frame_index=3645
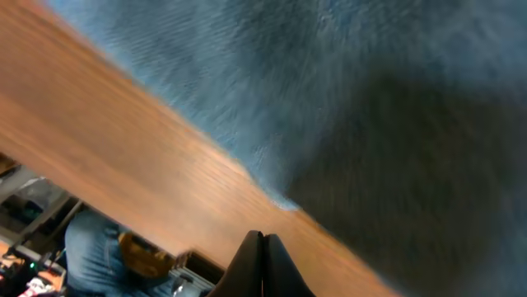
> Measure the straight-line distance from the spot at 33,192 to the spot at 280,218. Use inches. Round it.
about 76 inches
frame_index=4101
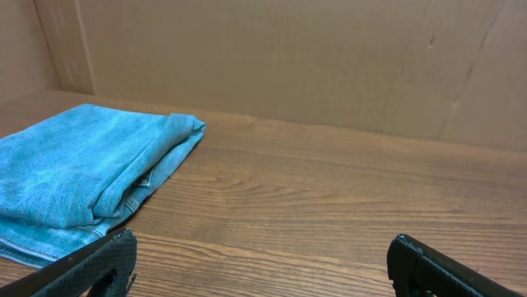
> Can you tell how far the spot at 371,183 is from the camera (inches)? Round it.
about 17 inches
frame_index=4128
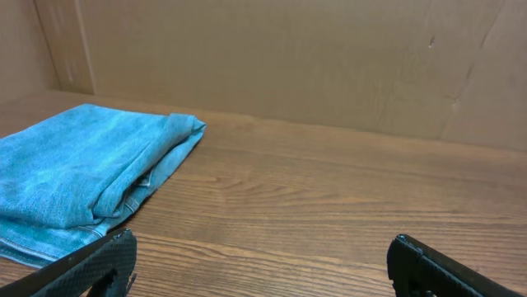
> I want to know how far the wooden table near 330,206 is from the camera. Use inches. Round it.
about 15 inches
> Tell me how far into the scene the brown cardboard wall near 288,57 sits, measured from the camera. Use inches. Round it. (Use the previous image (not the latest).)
about 22 inches
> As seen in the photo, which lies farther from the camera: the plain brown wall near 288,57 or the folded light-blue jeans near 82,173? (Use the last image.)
the plain brown wall
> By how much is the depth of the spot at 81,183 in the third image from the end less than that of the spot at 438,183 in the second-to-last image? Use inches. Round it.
9 inches
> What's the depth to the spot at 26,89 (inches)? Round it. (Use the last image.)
about 23 inches
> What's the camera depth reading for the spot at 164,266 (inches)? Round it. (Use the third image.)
about 11 inches
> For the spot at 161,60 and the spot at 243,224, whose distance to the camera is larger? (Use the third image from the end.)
the spot at 243,224
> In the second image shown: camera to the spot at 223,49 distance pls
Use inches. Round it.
about 22 inches
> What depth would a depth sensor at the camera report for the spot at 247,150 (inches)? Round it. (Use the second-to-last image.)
about 19 inches
